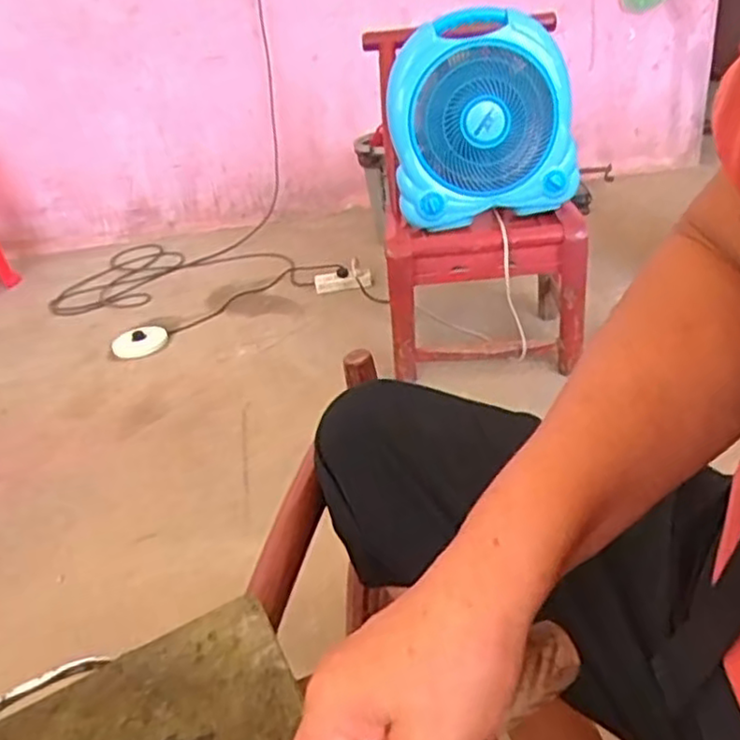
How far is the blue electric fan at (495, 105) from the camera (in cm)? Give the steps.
Opposite edges: (468, 8), (468, 226)
Actual size ~ 41.4 cm
Apparent size = 226 - 8 = 218 px
Focal length ~ 680 px
Depth = focal length * actual size / apparent size = 680 * 41.4 / 218 = 129.1 cm
